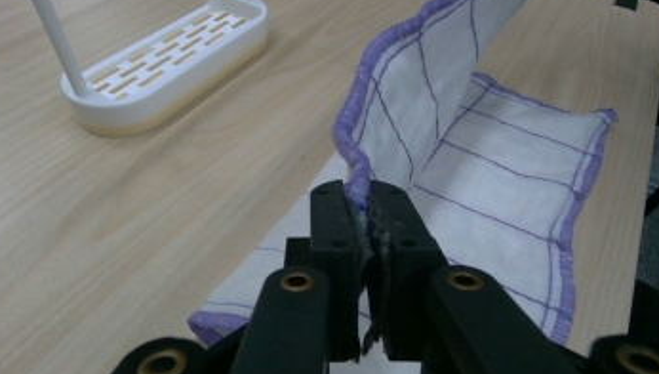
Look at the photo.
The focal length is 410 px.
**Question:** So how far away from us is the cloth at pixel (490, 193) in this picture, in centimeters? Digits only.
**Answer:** 24.8

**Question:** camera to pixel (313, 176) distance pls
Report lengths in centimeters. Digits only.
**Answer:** 24.6

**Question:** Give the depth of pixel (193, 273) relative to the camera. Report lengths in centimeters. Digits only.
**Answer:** 19.9

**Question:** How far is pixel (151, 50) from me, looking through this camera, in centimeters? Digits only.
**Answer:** 29.7

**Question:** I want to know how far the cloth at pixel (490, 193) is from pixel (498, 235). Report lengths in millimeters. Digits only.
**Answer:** 30

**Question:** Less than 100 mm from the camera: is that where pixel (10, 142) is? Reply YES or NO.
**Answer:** NO

